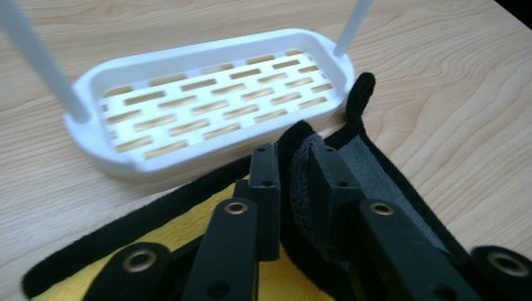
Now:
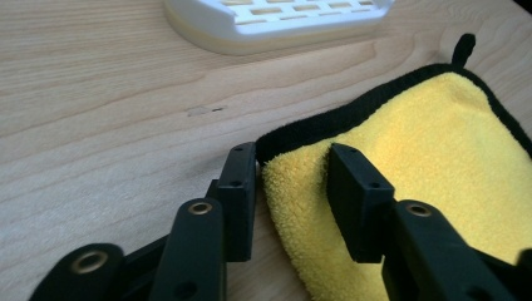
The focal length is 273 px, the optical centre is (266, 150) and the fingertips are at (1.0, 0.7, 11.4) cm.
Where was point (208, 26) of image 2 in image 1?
[112, 169]
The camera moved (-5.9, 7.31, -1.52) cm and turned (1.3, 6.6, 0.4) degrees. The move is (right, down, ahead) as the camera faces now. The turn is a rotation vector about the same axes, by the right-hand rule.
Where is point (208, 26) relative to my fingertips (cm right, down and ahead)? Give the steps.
Match in image 1: (112, 169)
Lens distortion: small
With the camera's turn undone = (112, 169) rotated by (-1.3, -6.6, -0.4) degrees = (67, 178)
Shift in y = 178 - 26 = 152 px
Pixels from centre = 178 - 150 = 28 px
Depth = (focal length * move down - pixels from centre * move ahead) / shift = (273 * 7.31 - 28 * (-1.52)) / 152 = (1995.63 - (-42.56)) / 152 = 2038.19 / 152 = 13.4 cm
Right of the camera = (x - centre x) * depth / focal length = (208 - 266) * 13.4 / 273 = -2.8 cm
Down from the camera = (y - centre y) * depth / focal length = (26 - 150) * 13.4 / 273 = -6.1 cm
Offset = (right, down, depth) - fingertips = (-2.8, -6.1, 13.4) - (1.0, 0.7, 11.4) = (-3.8, -6.8, 2.0) cm
Between the fingers? no
